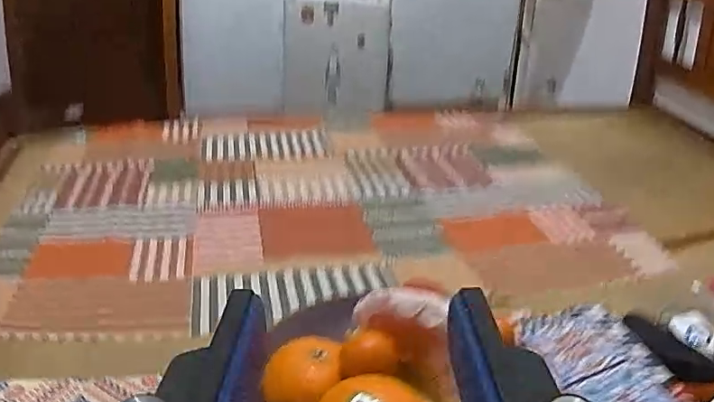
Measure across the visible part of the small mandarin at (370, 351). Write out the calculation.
Actual size ≈ 3.4 cm
Edges: (340, 354), (399, 350)
Apparent size = √((399 − 340)² + (354 − 350)²) = 59 px
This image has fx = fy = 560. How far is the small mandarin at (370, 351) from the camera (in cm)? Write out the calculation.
Distance = focal length × actual size ÷ apparent size = 560 × 3.4 ÷ 59 = 32.3 cm
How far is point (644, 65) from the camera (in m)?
1.673
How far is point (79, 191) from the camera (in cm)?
101.0
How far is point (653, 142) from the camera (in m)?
1.441
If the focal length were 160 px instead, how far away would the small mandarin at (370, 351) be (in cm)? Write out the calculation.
Distance = focal length × actual size ÷ apparent size = 160 × 3.4 ÷ 59 = 9.2 cm
